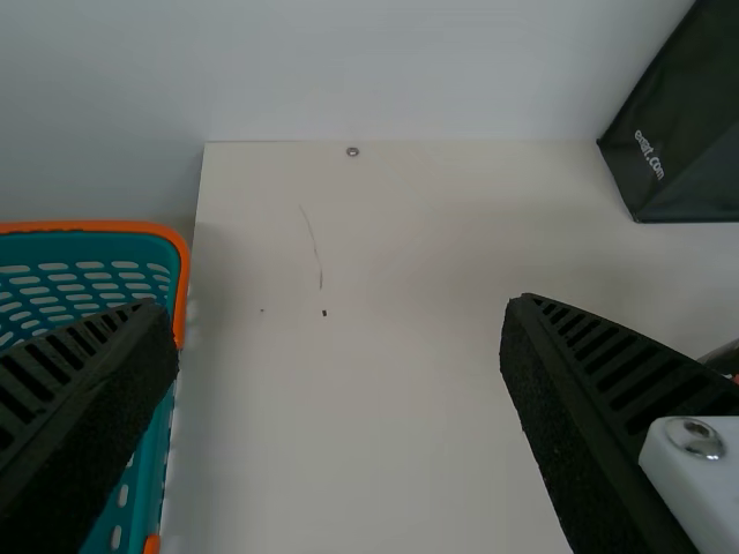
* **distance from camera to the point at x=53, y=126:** 48 centimetres
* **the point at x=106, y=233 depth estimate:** 40 centimetres
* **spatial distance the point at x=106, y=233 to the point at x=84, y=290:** 10 centimetres
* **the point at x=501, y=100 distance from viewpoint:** 50 centimetres
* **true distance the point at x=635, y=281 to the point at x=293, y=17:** 43 centimetres
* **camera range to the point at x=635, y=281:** 47 centimetres
